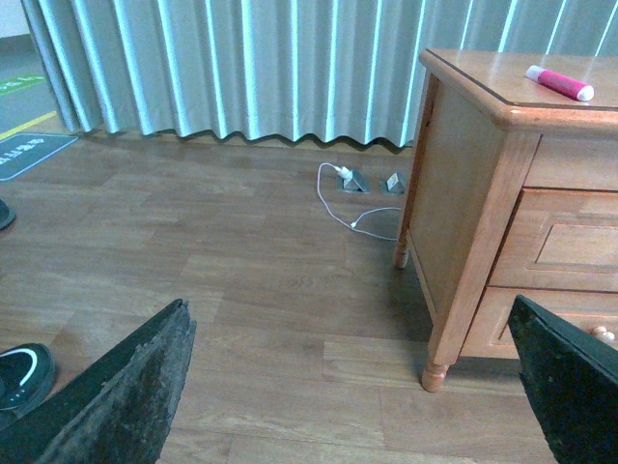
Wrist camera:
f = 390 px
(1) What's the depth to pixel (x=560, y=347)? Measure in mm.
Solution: 80 millimetres
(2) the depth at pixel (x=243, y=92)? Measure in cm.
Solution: 157.1 centimetres
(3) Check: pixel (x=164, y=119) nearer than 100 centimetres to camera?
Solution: no
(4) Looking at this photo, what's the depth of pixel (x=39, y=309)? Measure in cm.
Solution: 85.4 centimetres
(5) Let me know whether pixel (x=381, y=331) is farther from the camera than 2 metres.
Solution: no
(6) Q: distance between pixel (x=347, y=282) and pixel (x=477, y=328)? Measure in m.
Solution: 0.407 metres
